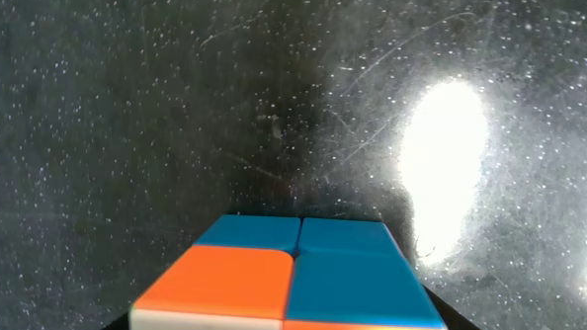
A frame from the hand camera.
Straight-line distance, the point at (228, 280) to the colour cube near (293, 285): 13 millimetres.
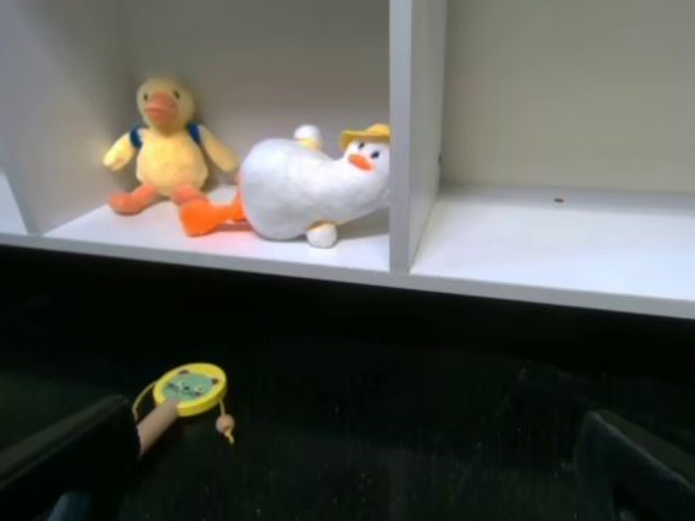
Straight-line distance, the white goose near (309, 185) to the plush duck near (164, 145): 185 millimetres.
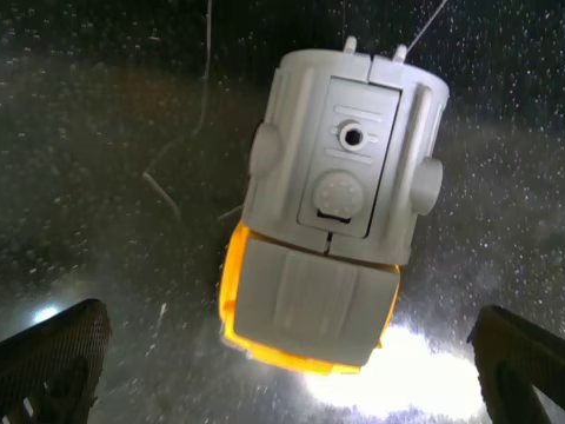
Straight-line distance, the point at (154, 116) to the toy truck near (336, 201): 109 millimetres.
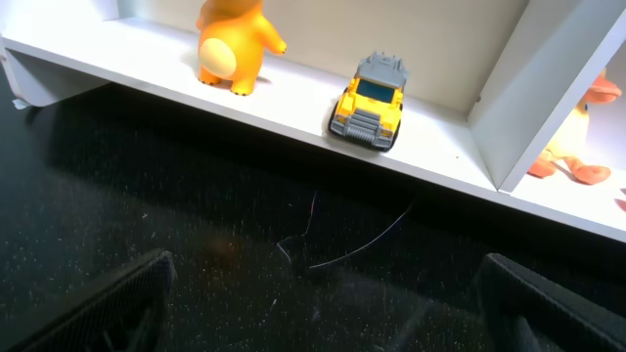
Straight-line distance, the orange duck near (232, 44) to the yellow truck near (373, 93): 142 millimetres.
